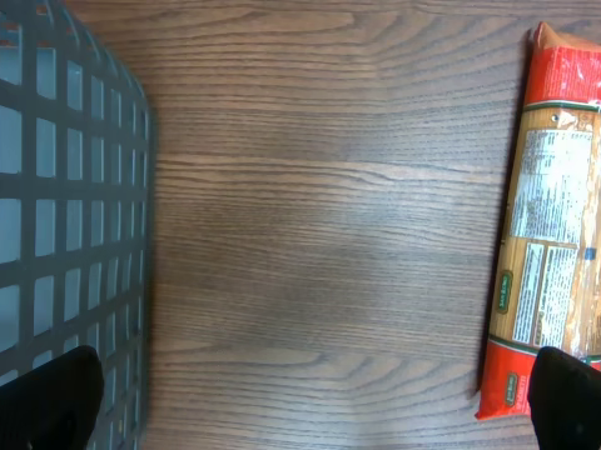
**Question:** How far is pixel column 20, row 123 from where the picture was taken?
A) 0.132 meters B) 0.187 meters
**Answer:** B

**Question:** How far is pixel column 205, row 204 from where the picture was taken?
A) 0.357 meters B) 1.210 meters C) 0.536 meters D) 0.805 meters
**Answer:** A

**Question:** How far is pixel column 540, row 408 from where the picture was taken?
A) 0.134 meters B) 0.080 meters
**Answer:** B

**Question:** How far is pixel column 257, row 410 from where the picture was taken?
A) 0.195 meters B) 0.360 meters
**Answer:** B

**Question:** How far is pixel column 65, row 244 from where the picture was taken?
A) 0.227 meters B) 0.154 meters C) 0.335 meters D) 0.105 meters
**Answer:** A

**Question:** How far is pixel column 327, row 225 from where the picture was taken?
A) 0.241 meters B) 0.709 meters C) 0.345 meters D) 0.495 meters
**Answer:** C

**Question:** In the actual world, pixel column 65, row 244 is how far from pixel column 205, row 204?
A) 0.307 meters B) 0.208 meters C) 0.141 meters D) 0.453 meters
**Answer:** C

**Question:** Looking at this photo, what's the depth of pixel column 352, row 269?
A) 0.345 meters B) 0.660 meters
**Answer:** A

